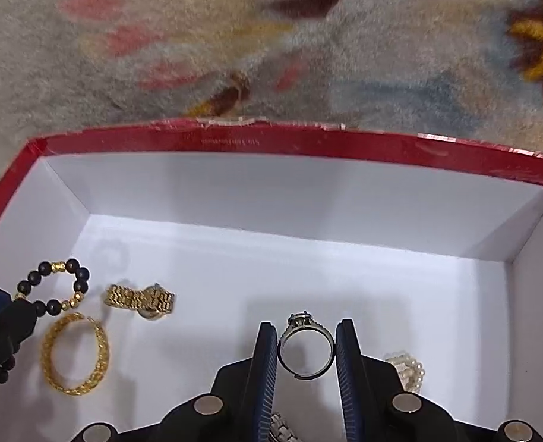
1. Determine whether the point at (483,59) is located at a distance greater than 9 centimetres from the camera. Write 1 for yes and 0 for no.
1
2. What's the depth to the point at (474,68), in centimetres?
15 centimetres.
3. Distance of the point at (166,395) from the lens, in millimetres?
Estimated at 187 millimetres.
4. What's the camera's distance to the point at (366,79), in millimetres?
Roughly 177 millimetres.
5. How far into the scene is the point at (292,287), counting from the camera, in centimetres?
21 centimetres from the camera.
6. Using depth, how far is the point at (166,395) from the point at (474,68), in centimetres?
That's roughly 24 centimetres.
